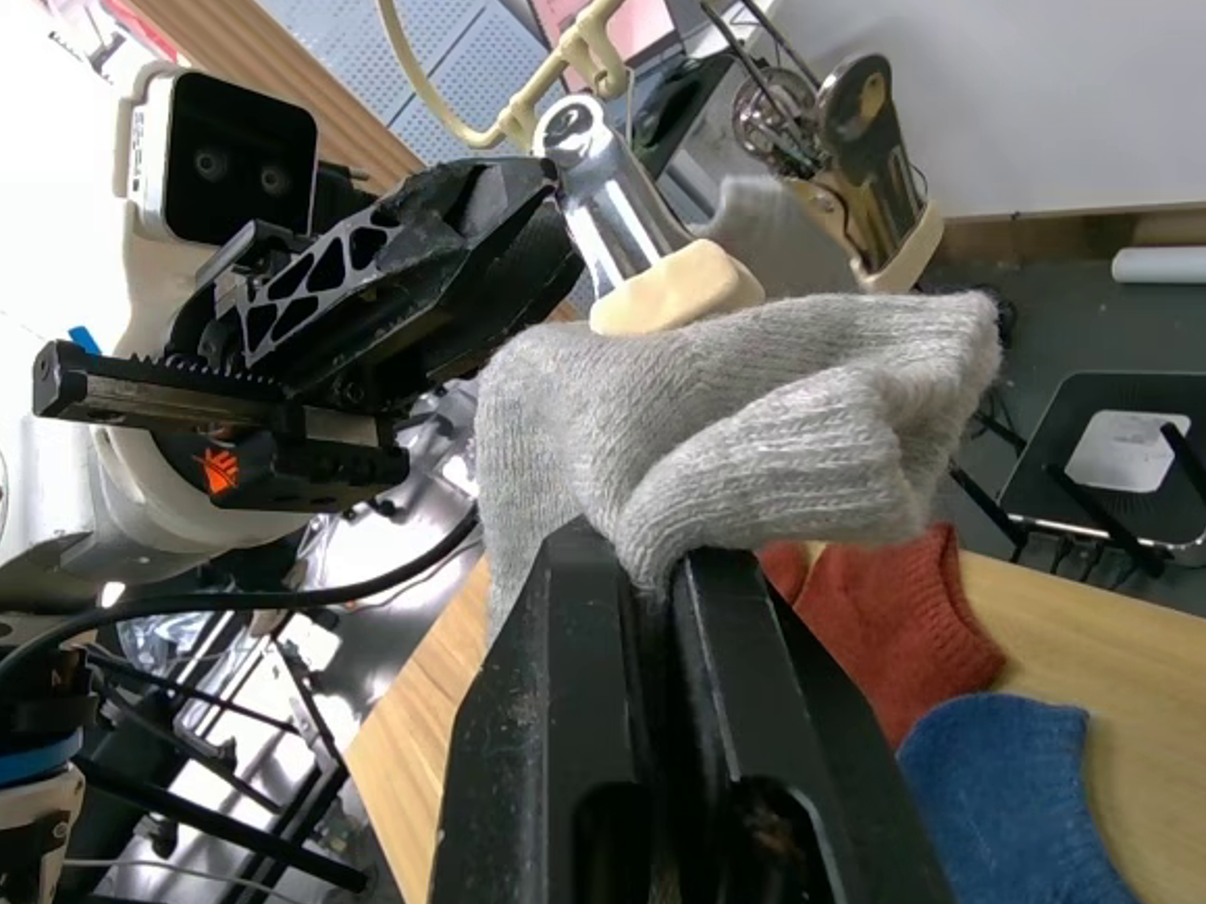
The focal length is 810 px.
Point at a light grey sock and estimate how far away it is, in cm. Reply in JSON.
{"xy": [789, 418], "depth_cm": 7.5}
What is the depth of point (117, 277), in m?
0.18
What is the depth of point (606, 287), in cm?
12.0
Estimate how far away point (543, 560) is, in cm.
7.8
